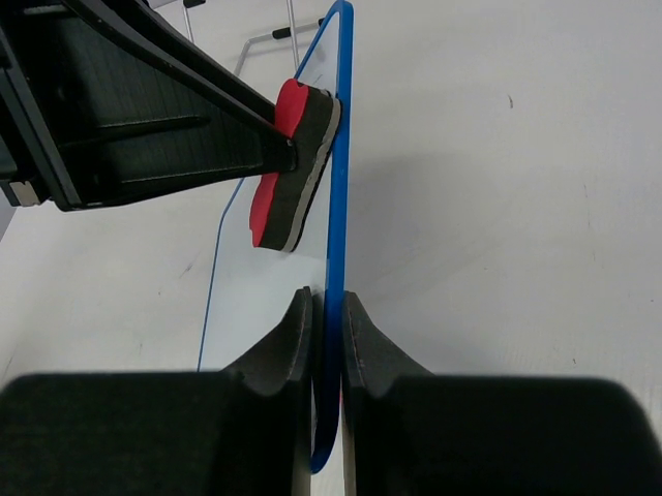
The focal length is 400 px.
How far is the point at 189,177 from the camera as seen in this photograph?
0.155 m

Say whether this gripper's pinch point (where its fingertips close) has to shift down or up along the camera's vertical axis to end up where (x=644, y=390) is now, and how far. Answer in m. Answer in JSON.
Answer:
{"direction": "down", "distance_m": 0.062}

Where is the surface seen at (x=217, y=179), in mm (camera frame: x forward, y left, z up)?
(158, 45, 29)

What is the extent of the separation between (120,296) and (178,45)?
421 millimetres

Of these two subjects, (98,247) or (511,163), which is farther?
(98,247)

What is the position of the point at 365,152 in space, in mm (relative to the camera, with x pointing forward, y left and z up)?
(388, -32, 97)

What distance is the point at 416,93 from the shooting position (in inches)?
15.17

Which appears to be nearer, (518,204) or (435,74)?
(518,204)

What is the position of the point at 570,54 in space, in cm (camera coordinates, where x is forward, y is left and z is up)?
(32.5, -19.4, 16.3)

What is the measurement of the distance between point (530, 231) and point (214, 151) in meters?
0.235

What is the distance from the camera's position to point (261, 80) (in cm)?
50.7

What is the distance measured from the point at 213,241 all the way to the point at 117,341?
165mm

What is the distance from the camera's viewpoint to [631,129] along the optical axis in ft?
0.930

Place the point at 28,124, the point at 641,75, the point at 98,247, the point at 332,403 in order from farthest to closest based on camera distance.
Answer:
1. the point at 98,247
2. the point at 641,75
3. the point at 28,124
4. the point at 332,403

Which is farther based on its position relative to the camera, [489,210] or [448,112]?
[448,112]

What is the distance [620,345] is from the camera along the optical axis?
243 millimetres

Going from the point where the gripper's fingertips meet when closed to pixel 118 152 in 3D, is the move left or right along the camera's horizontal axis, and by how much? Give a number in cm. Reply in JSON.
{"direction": "left", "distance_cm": 7.7}

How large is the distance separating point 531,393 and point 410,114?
38.0 cm

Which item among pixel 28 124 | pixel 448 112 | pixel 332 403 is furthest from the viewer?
pixel 448 112

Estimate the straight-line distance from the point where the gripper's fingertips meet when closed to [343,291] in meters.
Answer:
0.022

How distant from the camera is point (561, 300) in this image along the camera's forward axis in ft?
0.875

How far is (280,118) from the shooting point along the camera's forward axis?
0.540 feet

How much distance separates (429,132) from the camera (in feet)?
1.189

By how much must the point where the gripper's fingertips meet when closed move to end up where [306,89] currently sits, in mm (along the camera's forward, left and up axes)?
(3, 8, 80)

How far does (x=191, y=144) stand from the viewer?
0.494ft

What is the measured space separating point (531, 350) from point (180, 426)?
0.917 feet

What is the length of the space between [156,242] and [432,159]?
341 mm
